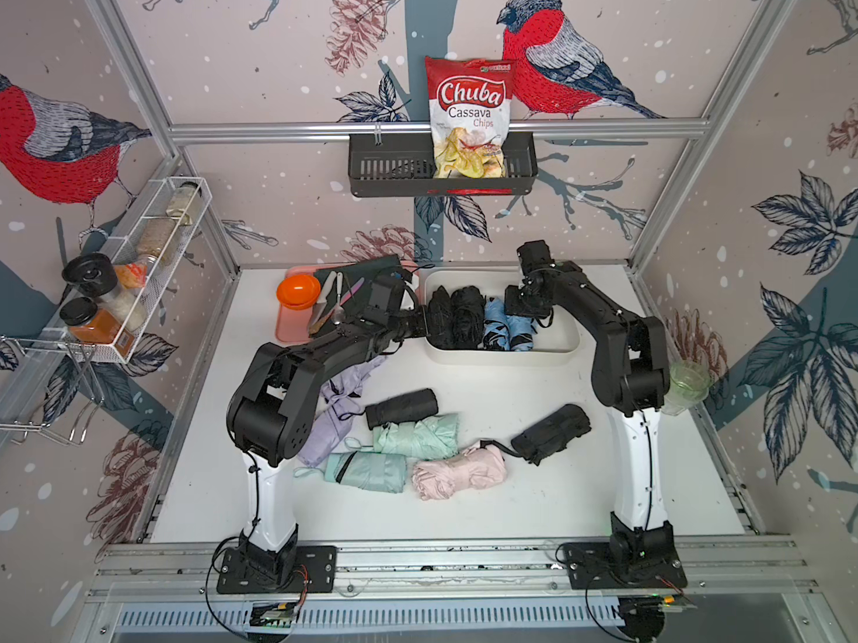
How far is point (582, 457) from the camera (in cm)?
87.1
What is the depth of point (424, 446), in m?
0.846
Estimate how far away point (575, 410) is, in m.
0.892
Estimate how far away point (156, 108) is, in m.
0.888
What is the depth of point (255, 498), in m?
0.583
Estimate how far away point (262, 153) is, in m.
1.028
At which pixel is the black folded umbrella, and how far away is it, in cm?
(439, 315), 87.5 cm
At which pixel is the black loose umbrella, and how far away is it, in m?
(470, 317), 1.001 m
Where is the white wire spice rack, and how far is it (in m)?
(156, 229), 0.801 m
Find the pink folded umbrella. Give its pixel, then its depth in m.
(481, 465), 0.812 m
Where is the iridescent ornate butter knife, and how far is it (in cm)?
(349, 294), 115.1 cm
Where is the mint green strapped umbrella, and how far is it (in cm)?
(370, 470), 82.8 cm
